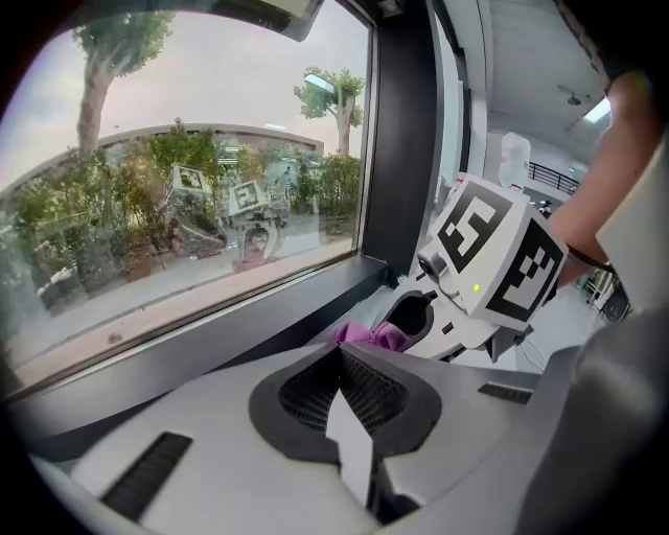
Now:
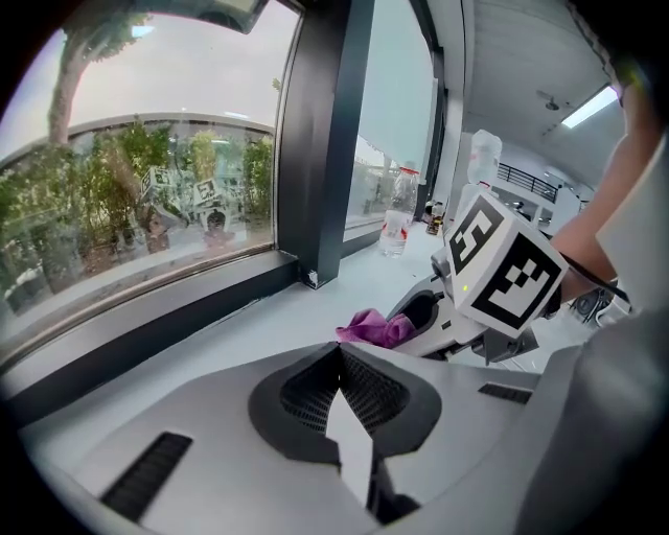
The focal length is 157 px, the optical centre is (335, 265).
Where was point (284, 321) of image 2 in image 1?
hidden
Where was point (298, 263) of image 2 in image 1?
[386, 268]
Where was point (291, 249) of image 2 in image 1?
[377, 254]
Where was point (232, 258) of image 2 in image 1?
[325, 261]
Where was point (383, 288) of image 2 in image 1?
hidden
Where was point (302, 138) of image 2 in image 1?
[400, 153]
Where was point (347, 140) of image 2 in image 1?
[437, 159]
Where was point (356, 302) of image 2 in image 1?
hidden
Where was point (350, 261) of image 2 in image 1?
hidden
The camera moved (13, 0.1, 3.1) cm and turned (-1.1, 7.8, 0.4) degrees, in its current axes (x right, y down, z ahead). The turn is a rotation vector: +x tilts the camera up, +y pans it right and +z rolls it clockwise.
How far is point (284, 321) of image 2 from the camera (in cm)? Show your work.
Match in image 1: hidden, so can't triangulate
Depth ≈ 22.3 cm
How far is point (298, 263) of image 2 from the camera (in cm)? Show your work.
Match in image 1: (386, 268)
Lens distortion: small
Without the rotation = (386, 268) rotated by (1.1, -7.8, -0.4) degrees = (363, 265)
Disparity in x = 363 − 298 = 65 px
Pixels from centre = 363 − 335 = 28 px
Depth = (focal length × move right − pixels from centre × move ahead) ÷ disparity = (157 × 13 − 28 × 3.1) ÷ 65 = (2041 − 86.8) ÷ 65 = 1954.2 ÷ 65 = 30.1 cm
